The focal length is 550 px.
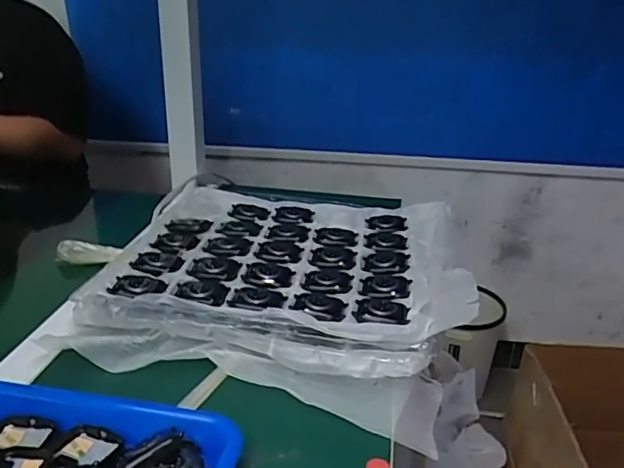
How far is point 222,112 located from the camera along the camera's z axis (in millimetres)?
1158

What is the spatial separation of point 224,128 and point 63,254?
66.6 centimetres

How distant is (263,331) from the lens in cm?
45.3

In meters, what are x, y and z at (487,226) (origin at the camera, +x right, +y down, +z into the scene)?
(0.352, -0.016, 1.105)

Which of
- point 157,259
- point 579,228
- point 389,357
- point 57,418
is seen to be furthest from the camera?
point 579,228

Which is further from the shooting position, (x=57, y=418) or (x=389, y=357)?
(x=389, y=357)

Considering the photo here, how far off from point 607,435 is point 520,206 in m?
0.425

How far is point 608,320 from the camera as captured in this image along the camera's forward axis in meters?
1.239

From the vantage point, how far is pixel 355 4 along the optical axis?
1.887 feet

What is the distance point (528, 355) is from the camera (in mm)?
846

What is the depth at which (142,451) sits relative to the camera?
0.344 meters

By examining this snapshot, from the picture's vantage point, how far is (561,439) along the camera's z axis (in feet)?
2.720

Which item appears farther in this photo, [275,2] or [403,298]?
[275,2]

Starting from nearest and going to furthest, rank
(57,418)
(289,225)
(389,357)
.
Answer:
(57,418), (389,357), (289,225)

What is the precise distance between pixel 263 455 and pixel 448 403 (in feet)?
2.182

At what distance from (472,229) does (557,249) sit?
179 mm

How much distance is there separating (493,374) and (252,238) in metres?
0.928

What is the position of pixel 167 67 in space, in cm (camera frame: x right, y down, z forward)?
(-18.5, -21.3, 70.3)

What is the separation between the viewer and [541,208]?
105.9cm

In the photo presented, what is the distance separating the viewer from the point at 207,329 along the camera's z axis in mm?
464

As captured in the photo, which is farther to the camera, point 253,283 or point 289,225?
point 289,225

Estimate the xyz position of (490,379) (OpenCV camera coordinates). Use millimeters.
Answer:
(416, 340, 1280)

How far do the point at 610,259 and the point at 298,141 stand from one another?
705 mm
